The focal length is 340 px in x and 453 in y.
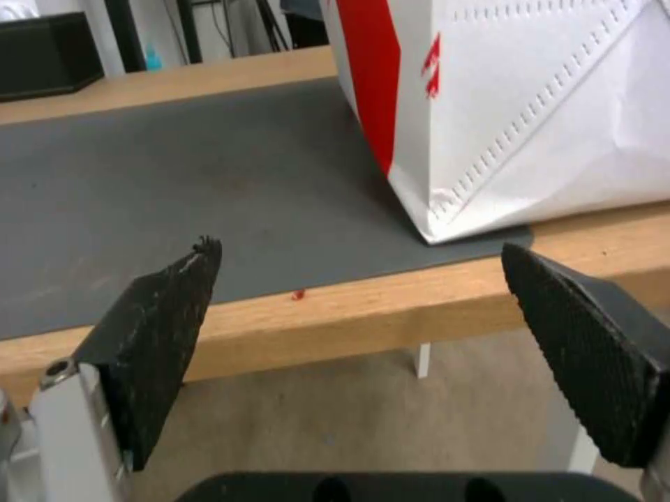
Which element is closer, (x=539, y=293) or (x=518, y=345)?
(x=539, y=293)

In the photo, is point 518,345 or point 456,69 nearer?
point 456,69

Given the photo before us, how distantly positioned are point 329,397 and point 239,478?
41.69 inches

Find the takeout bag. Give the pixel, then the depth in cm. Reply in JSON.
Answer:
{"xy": [530, 111], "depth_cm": 18.4}

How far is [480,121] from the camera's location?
18.5 cm

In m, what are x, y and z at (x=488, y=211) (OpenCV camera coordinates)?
(0.092, -0.016, 0.205)

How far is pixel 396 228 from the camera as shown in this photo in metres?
0.228

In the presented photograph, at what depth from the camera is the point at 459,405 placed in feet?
3.293

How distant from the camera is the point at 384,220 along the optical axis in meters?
0.236

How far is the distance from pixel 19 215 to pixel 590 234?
17.27 inches

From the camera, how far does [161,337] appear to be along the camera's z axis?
84 mm

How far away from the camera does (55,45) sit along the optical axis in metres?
0.597

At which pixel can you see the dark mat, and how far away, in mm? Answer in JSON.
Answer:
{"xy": [174, 182], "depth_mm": 307}

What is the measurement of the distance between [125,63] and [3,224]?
711mm

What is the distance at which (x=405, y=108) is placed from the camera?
0.642ft

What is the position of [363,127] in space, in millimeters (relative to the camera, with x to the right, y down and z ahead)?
(20, -64, 241)

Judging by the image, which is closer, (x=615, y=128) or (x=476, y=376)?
(x=615, y=128)

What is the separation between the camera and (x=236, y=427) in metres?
1.010

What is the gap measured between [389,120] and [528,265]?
0.123 m
